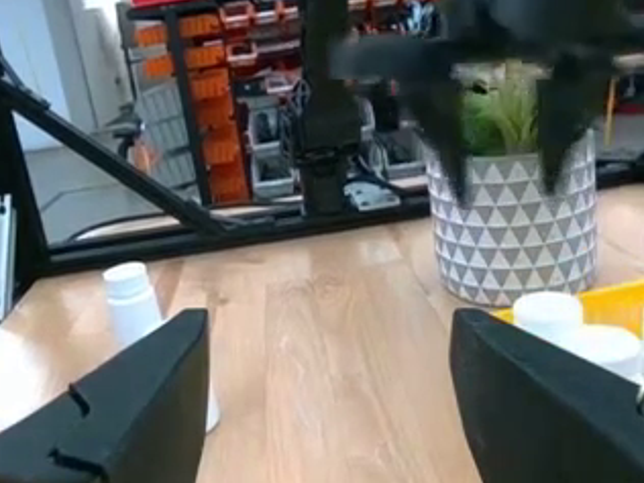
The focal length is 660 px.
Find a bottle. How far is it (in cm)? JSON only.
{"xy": [131, 298], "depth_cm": 54.2}
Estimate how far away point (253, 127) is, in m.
2.518
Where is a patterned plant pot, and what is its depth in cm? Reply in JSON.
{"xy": [512, 239], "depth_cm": 50.7}
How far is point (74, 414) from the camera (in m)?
0.068
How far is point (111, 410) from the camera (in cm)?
6.8
